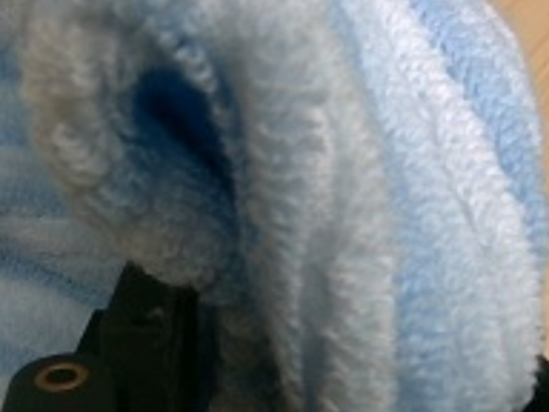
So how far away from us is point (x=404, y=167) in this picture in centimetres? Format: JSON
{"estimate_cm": 7.0}
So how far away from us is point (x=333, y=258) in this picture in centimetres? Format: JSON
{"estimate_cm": 6.8}
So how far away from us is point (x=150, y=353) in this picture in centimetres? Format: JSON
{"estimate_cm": 7.8}
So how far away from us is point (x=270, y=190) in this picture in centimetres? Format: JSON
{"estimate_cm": 6.9}
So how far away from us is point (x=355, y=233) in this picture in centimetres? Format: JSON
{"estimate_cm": 6.8}
